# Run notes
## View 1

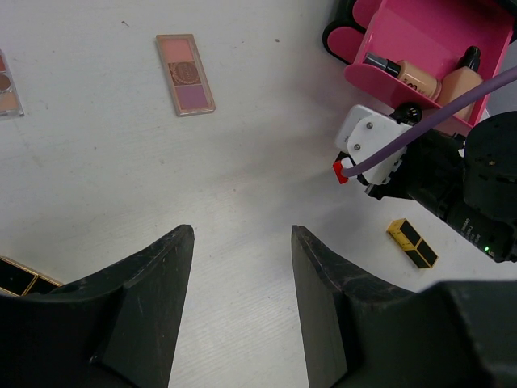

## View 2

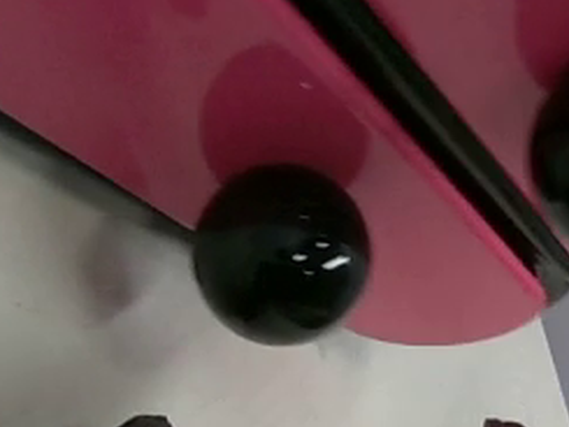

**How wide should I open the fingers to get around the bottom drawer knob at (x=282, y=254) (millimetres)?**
28 mm

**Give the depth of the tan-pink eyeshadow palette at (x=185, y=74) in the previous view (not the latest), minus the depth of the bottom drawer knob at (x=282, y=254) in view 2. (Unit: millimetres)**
243 mm

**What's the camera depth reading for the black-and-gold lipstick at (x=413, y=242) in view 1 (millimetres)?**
428 mm

